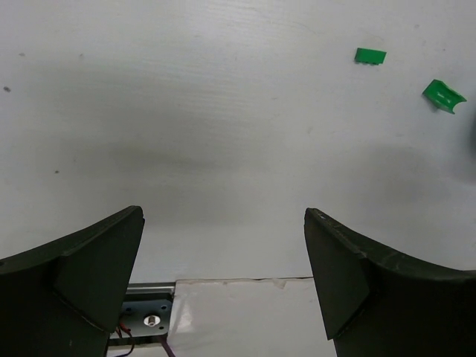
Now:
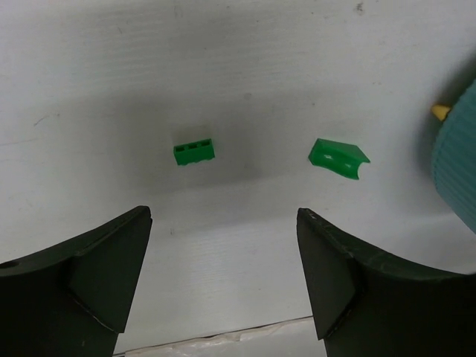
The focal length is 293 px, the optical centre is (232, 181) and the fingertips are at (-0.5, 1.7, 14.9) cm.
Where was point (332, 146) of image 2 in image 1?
[442, 86]
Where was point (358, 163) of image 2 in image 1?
[457, 100]
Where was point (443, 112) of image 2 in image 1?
out of view
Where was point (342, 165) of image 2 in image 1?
[445, 100]
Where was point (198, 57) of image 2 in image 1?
out of view
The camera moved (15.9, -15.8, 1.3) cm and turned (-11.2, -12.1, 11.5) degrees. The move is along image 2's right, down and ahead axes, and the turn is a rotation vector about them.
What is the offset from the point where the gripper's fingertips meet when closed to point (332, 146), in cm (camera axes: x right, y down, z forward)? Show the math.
Same point in image 1: (442, 86)
Lens distortion: small
Without the rotation = (442, 86) rotated by (11.2, 12.1, -11.5) degrees = (550, -76)
Shift in y = -76 - 146 = -222 px
Pixels from centre = -76 - 181 = -257 px
Depth = (focal length · move down - pixels from centre · move ahead) / shift = (293 · (-15.8) - (-257) · 1.3) / (-222) = (-4629.4 - (-334.1)) / (-222) = -4295.3 / (-222) = 19.3 cm
Right of the camera = (x - centre x) · depth / focal length = (332 - 232) · 19.3 / 293 = 6.6 cm
Down from the camera = (y - centre y) · depth / focal length = (146 - 181) · 19.3 / 293 = -2.3 cm
From the fingertips = (right, down, depth) - fingertips = (6.6, -2.3, 19.3) - (-0.5, 1.7, 14.9) = (7.1, -4.0, 4.4) cm
Would closing now pinch that exact spot? no
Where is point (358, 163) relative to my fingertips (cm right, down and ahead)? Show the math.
Same point in image 1: (457, 100)
Lens distortion: small
Without the rotation = (457, 100) rotated by (11.2, 12.1, -11.5) degrees = (575, -63)
Shift in y = -63 - 163 = -226 px
Pixels from centre = -63 - 181 = -244 px
Depth = (focal length · move down - pixels from centre · move ahead) / shift = (293 · (-15.8) - (-244) · 1.3) / (-226) = (-4629.4 - (-317.2)) / (-226) = -4312.2 / (-226) = 19.1 cm
Right of the camera = (x - centre x) · depth / focal length = (358 - 232) · 19.1 / 293 = 8.2 cm
Down from the camera = (y - centre y) · depth / focal length = (163 - 181) · 19.1 / 293 = -1.2 cm
From the fingertips = (right, down, depth) - fingertips = (8.2, -1.2, 19.1) - (-0.5, 1.7, 14.9) = (8.7, -2.9, 4.2) cm
Would closing now pinch that exact spot? no
